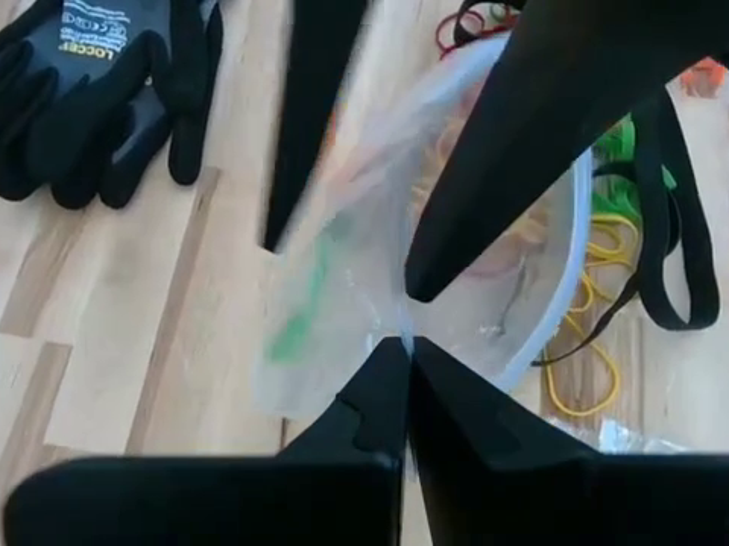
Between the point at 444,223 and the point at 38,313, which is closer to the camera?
the point at 444,223

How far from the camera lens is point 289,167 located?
7.9 cm

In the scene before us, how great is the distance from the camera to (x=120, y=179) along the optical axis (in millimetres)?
287

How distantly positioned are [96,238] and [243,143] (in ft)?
0.345

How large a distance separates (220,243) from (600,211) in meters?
0.233

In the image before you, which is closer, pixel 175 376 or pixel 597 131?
pixel 597 131

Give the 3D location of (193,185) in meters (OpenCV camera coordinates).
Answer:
(-0.105, -0.053, 0.301)

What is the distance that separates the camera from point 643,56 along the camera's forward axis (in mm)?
74

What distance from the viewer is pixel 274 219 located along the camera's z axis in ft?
0.275

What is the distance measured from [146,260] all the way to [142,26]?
15.7 centimetres

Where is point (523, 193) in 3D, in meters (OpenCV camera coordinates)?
(0.027, -0.013, 0.083)

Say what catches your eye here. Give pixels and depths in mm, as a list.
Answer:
- black glove (79, 91): 291 mm

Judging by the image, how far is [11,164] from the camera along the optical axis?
0.267m

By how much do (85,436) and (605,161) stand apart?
34.3 centimetres

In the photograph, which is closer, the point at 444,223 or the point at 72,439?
the point at 444,223

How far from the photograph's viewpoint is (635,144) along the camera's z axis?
297 mm

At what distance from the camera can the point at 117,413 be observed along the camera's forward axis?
262mm

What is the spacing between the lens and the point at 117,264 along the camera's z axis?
0.285m
